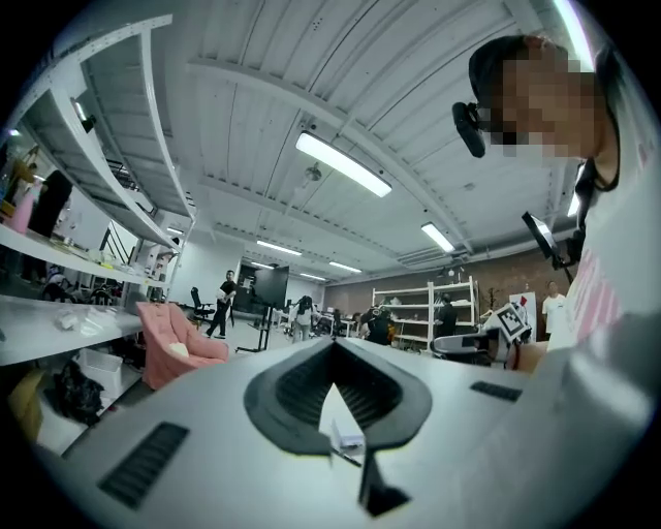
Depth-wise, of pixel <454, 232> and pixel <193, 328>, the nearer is pixel <193, 328>.
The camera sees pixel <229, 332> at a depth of 12.0 ft.
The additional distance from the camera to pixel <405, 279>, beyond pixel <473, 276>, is 4.5 ft.
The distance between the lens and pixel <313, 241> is 13.9 ft.
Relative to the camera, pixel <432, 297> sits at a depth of 10.8 ft.
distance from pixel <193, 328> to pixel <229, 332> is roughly 10.4 ft
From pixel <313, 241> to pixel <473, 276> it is 13.9 ft.
